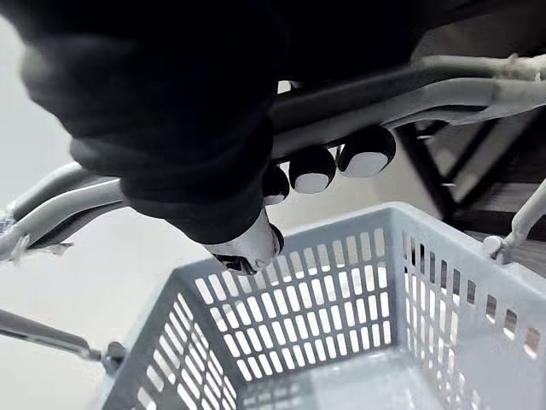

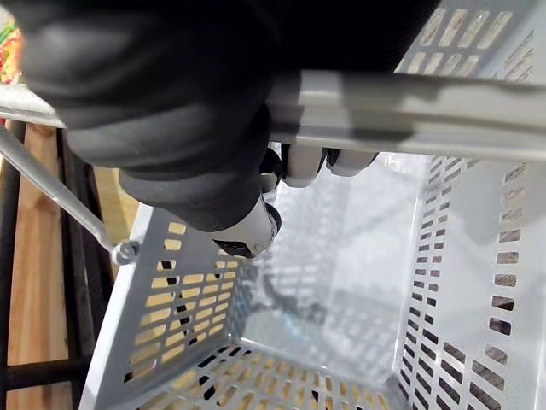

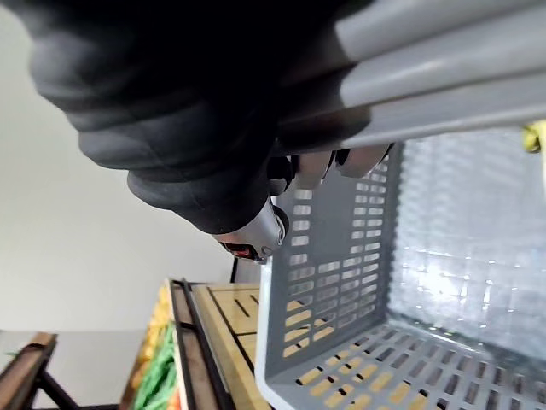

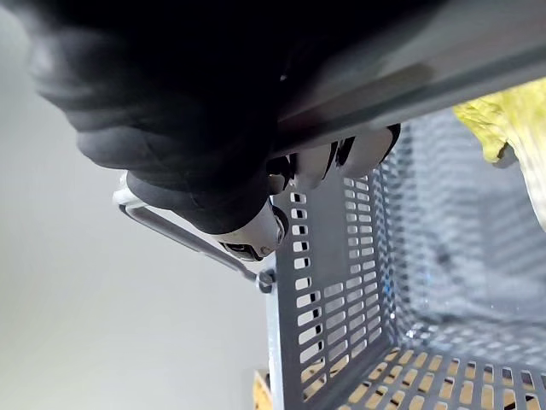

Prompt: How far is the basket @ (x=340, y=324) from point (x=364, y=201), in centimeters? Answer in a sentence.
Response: The real-world distance between the basket @ (x=340, y=324) and point (x=364, y=201) is approximately 13.2 centimeters.

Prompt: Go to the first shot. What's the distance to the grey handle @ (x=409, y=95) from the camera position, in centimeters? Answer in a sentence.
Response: The z-distance from the camera to the grey handle @ (x=409, y=95) is 11.3 centimeters.

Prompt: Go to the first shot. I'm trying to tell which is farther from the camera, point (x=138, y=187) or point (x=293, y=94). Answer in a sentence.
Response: Between point (x=138, y=187) and point (x=293, y=94), the more distant from the lens is point (x=293, y=94).

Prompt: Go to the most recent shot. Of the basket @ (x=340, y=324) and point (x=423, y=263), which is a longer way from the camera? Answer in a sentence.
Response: Of the basket @ (x=340, y=324) and point (x=423, y=263), the one with the larger depth is point (x=423, y=263).

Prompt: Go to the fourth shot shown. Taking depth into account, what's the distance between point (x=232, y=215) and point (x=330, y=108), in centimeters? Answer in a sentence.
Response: Measured point to point, point (x=232, y=215) and point (x=330, y=108) are 4.0 centimeters apart.

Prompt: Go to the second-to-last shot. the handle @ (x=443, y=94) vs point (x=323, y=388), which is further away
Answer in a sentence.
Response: Out of the handle @ (x=443, y=94) and point (x=323, y=388), the one further from the camera is point (x=323, y=388).

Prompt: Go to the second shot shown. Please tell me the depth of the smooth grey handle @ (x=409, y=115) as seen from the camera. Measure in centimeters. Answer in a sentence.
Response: The depth of the smooth grey handle @ (x=409, y=115) is 5.7 centimeters.

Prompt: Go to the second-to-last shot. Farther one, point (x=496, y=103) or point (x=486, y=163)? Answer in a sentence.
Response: Of the pair point (x=496, y=103) and point (x=486, y=163), the one farther out is point (x=486, y=163).

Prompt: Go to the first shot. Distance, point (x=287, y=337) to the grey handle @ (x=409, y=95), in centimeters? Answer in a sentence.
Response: From point (x=287, y=337) to the grey handle @ (x=409, y=95) it is 30.8 centimeters.

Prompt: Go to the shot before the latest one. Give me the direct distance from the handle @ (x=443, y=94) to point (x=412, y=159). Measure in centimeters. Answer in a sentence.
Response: distance from the handle @ (x=443, y=94) to point (x=412, y=159) is roughly 27.9 centimeters

